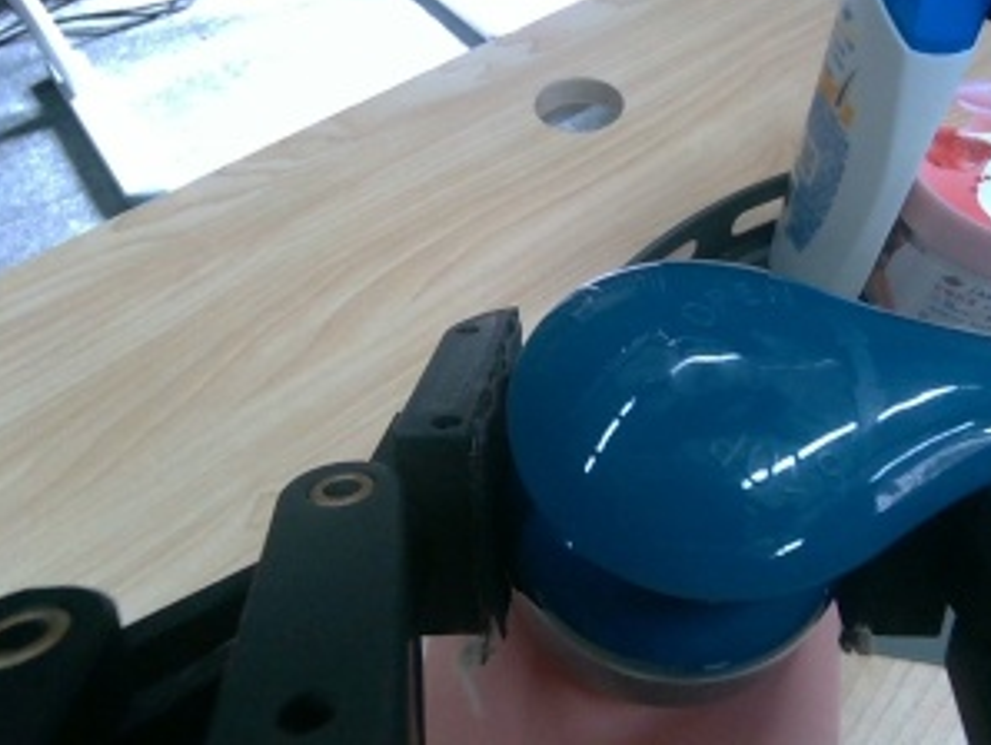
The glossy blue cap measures 5 centimetres across.
